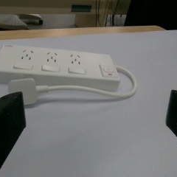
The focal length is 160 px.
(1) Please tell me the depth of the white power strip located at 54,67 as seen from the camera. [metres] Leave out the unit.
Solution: 0.265
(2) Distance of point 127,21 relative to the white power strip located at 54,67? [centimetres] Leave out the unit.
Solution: 143.1
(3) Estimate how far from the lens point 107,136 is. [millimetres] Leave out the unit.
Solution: 219
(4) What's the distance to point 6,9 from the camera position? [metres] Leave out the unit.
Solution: 1.235
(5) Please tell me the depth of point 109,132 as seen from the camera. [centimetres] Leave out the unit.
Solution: 22.5
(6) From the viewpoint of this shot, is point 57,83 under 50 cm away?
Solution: yes
